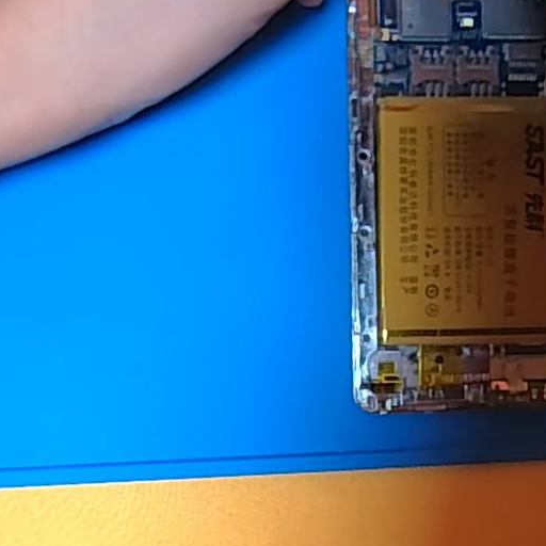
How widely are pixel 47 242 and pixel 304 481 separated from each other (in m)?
0.109

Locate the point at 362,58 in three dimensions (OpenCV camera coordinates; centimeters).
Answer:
(2.7, -6.3, 21.3)

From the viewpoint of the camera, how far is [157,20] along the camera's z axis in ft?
0.572

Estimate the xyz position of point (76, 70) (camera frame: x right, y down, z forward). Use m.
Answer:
(-0.046, -0.047, 0.177)

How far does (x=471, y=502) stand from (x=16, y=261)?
0.532 ft

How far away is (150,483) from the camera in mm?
215

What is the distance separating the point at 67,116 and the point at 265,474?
0.117 meters

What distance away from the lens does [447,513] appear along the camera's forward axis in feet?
0.701

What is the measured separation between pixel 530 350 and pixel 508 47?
92mm

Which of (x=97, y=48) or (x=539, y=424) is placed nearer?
(x=97, y=48)

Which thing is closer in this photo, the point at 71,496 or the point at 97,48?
the point at 97,48

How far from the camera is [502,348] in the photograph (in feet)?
0.681

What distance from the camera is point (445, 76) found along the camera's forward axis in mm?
211

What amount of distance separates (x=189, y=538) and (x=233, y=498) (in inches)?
0.73

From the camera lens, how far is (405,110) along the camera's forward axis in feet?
0.688

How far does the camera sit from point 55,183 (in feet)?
0.722

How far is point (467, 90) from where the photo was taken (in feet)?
0.690

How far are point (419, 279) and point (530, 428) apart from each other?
60 mm

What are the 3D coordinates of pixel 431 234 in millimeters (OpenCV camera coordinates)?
(48, -11, 207)

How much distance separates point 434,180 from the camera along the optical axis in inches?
8.17
